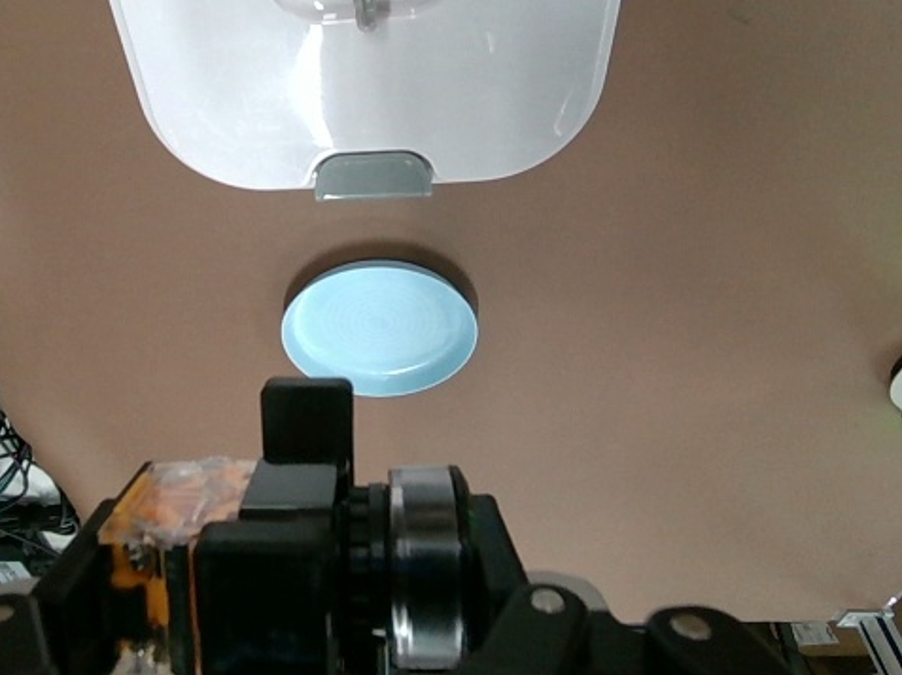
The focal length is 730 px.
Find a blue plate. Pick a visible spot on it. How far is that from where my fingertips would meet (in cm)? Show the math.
Where the fingertips would meet: pixel (295, 522), depth ≈ 16.4 cm
Blue plate: pixel (384, 324), depth ≈ 70.9 cm
Forward = object depth − fingertip depth = 70.9 − 16.4 = 54.5 cm
Right of the fingertips ≈ 5.0 cm
Down from the fingertips ≈ 0.6 cm
Straight-line distance = √(forward² + right² + down²) = √(54.5² + 5.0² + 0.6²) = 54.7 cm
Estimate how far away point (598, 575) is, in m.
1.085
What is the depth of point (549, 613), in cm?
10.7
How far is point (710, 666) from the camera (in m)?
0.094
